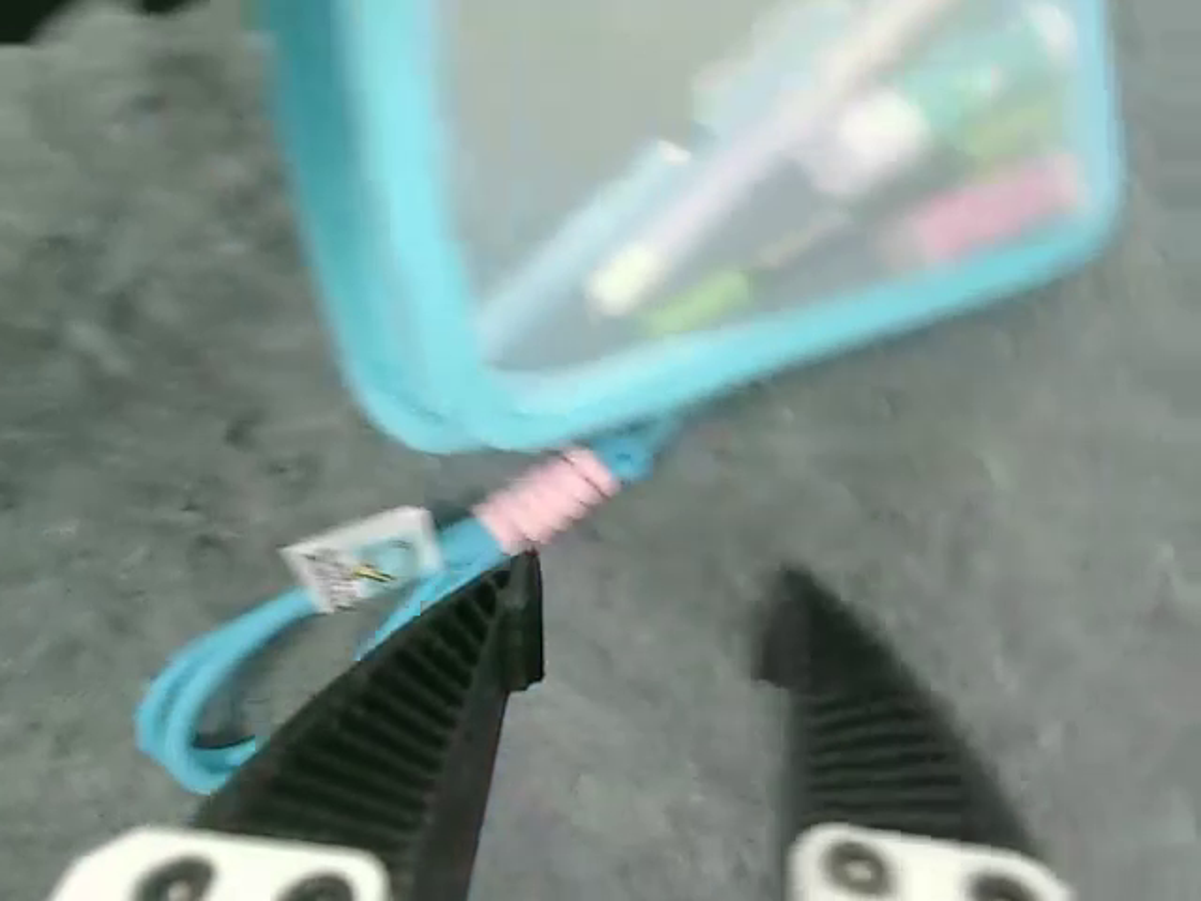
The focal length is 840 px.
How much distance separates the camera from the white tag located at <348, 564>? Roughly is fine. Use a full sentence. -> The distance from the camera to the white tag located at <348, 564> is 21 centimetres.
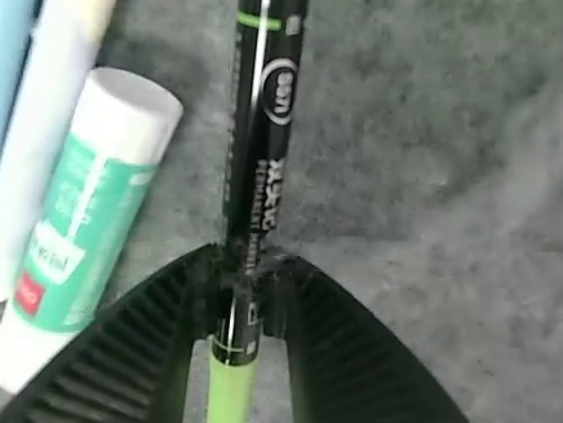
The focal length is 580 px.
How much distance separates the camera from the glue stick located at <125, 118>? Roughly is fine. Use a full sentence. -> The distance from the camera to the glue stick located at <125, 118> is 11 centimetres.
